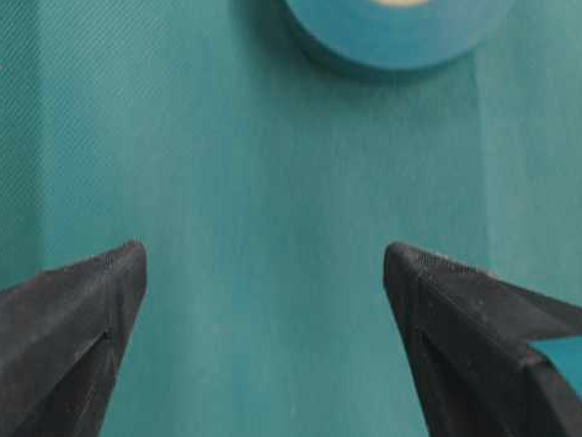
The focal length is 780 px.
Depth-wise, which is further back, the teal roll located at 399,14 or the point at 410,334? the teal roll located at 399,14
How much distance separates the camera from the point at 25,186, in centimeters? 22.5 cm
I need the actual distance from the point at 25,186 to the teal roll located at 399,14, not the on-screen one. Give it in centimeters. 11.8 cm
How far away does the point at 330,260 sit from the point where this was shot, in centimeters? 23.0 cm
